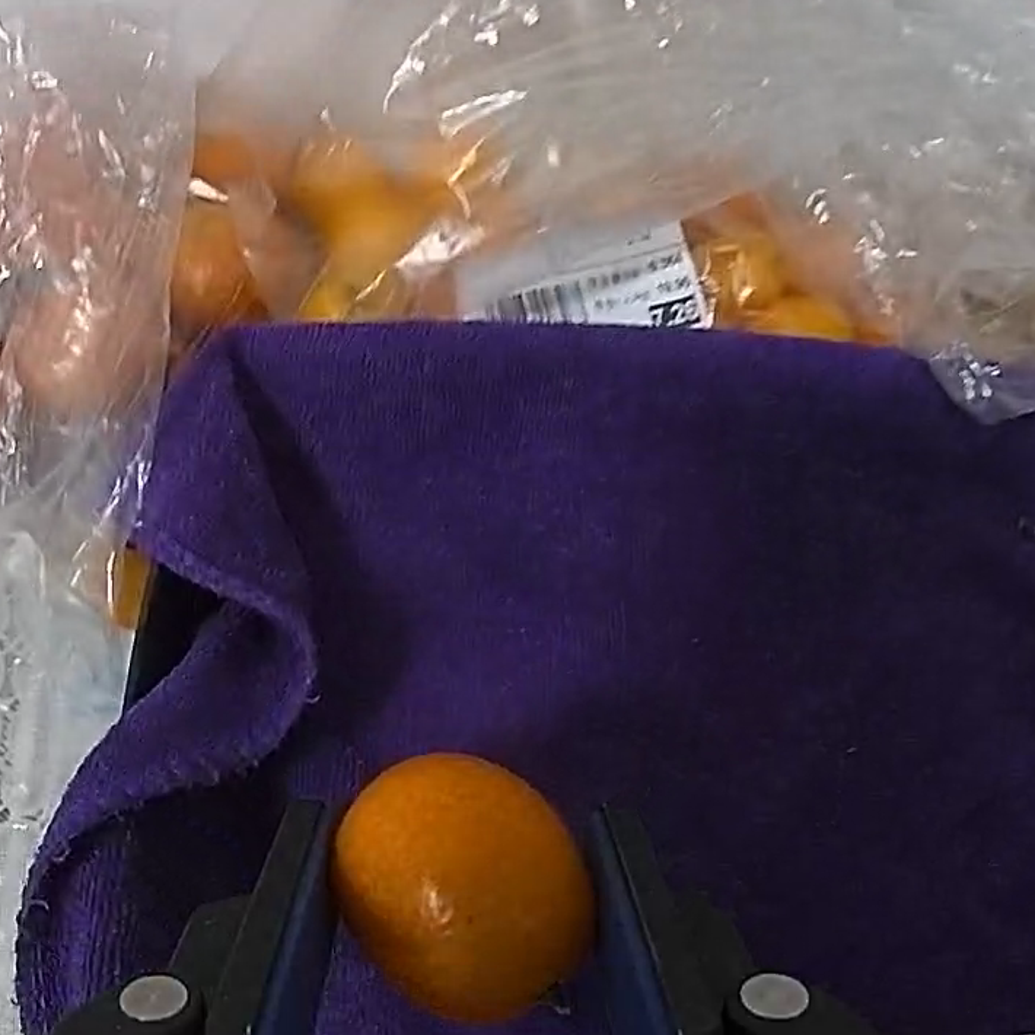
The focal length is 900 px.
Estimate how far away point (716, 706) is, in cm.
17.5
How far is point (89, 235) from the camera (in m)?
0.173
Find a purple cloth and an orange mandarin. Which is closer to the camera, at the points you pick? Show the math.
Purple cloth: at (766, 610), depth ≈ 18.7 cm
Orange mandarin: at (461, 884), depth ≈ 9.9 cm
Comparison: 9.9 < 18.7
Answer: orange mandarin
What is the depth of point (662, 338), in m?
0.186
